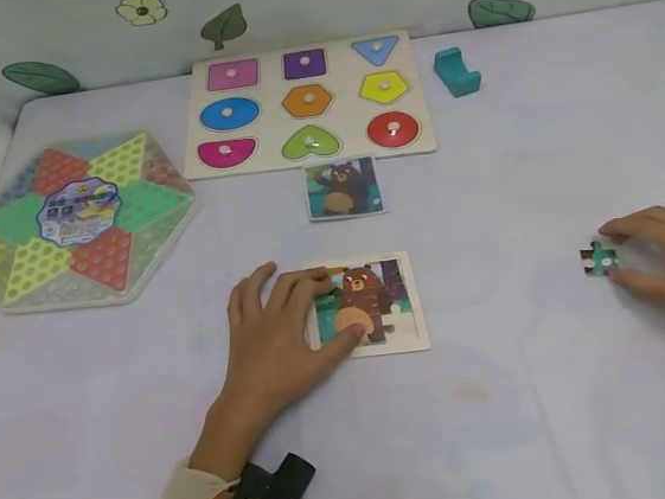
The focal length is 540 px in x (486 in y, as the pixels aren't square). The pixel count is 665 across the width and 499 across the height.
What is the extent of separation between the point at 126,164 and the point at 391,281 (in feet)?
1.172

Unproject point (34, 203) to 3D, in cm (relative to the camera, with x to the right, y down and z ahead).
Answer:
(-36.2, -6.1, 62.1)

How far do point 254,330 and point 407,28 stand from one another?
480 mm

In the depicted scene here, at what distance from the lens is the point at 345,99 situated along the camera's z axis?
660 mm

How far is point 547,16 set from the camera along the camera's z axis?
0.701 metres

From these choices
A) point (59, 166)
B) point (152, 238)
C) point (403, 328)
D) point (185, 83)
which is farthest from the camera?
point (185, 83)

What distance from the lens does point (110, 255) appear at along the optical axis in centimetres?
57.3

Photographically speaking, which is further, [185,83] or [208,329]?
[185,83]

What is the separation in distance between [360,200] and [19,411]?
0.421 metres

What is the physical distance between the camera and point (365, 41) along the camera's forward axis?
0.705m

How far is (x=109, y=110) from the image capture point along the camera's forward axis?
69.5 cm

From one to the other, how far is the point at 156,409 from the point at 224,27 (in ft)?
1.642

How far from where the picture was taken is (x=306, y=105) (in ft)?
2.166

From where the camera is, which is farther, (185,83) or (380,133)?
(185,83)

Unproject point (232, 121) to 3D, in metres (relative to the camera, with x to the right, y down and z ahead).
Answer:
(-0.127, -0.179, 0.664)

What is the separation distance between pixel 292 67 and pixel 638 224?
44.3 centimetres

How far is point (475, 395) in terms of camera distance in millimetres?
499

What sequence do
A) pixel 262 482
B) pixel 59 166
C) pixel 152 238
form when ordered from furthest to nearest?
pixel 59 166 > pixel 152 238 > pixel 262 482

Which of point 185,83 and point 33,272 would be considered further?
point 185,83

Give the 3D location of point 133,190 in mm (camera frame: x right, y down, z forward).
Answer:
(-237, -77, 620)

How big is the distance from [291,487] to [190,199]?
1.118 ft

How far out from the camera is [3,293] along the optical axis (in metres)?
0.570

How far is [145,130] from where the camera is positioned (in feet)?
2.181
